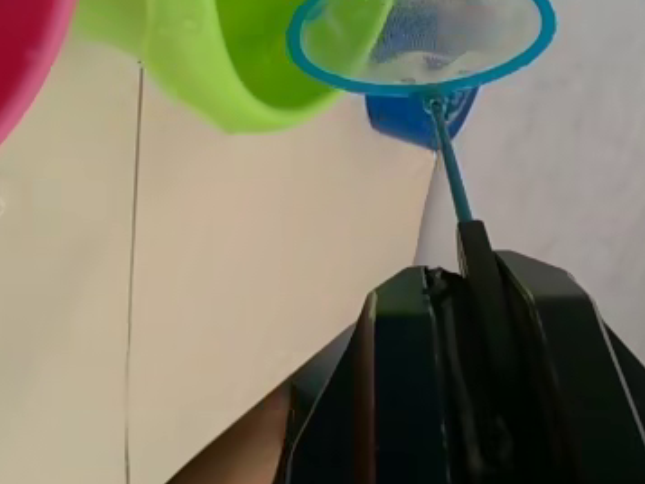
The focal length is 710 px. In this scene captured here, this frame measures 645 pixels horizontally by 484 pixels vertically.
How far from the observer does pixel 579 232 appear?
0.637m

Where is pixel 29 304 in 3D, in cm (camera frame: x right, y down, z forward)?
(-11.1, 2.4, 28.6)

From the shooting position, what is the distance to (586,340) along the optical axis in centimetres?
6.6

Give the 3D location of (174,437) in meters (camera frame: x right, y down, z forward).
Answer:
(-0.087, 0.116, 0.431)

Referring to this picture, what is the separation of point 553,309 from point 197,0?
0.495 feet

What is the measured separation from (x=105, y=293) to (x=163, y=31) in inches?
6.09

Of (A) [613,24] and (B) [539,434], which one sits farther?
(A) [613,24]

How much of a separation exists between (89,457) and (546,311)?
1.112ft

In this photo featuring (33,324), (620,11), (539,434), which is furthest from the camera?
(620,11)

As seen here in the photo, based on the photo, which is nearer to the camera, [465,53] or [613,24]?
[465,53]

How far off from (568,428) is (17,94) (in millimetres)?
132

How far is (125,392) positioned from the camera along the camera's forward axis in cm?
36.9

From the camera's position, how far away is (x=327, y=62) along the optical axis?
0.676ft

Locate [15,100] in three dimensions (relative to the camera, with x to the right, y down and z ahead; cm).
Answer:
(-6.1, -2.8, 15.1)

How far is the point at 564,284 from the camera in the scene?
0.244 feet

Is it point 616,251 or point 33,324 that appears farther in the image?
point 616,251

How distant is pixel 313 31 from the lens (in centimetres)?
21.1

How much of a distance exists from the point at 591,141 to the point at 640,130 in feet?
0.141

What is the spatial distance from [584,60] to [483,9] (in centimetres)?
42.9

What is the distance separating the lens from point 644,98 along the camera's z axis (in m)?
0.582

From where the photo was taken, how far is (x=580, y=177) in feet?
2.053

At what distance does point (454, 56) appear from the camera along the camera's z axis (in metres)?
0.208

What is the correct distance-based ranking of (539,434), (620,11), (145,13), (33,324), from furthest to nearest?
(620,11) → (33,324) → (145,13) → (539,434)
